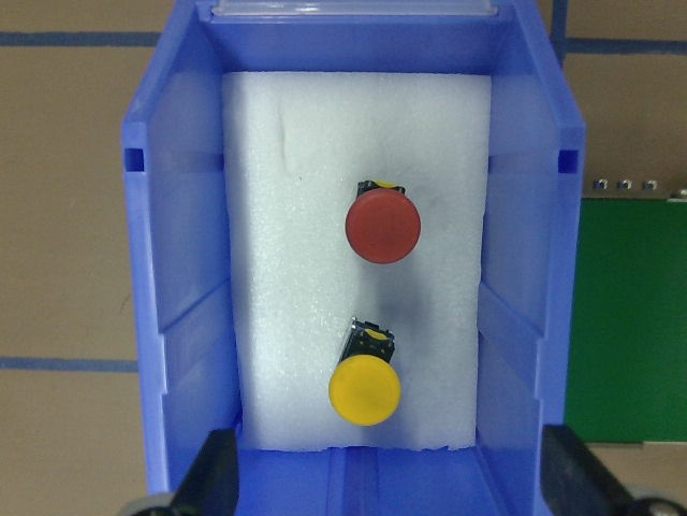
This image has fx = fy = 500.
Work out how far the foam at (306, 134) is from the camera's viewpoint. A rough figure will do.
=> 31 centimeters
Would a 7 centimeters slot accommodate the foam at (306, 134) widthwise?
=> nope
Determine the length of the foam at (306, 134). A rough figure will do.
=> 25 centimeters
